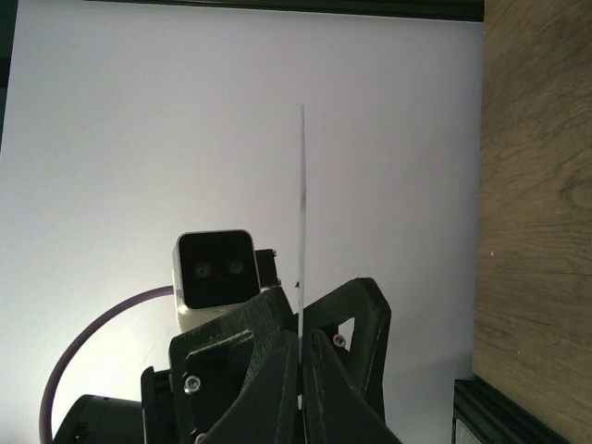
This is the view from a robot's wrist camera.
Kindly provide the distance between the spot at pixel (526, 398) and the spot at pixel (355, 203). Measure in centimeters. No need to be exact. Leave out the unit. 41
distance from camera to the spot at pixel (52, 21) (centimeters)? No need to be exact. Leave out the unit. 73
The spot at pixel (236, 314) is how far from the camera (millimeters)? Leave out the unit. 125
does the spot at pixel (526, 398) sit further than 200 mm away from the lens yes
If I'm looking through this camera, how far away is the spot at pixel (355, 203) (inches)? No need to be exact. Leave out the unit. 28
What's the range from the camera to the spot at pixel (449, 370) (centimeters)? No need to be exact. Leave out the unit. 69
